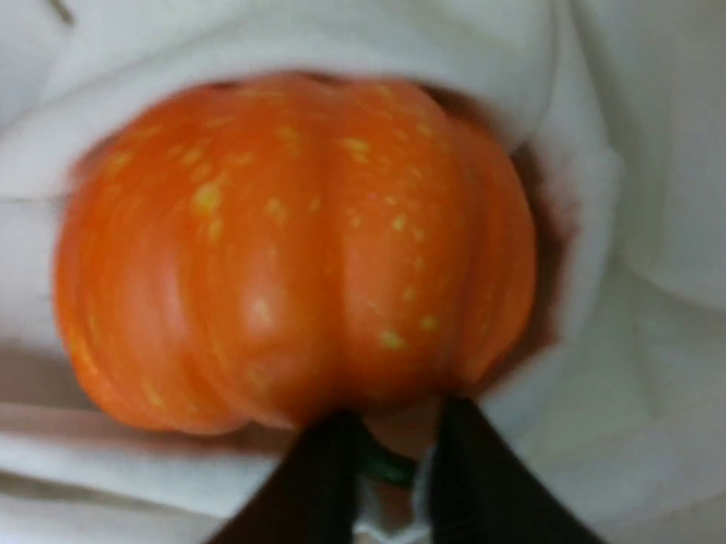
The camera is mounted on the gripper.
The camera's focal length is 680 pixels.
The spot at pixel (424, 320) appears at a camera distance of 10 centimeters.
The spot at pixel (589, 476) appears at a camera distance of 15 centimeters.
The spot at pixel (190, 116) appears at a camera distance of 11 centimeters.
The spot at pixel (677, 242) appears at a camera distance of 14 centimeters.
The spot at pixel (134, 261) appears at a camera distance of 10 centimeters.
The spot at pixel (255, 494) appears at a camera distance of 8 centimeters.
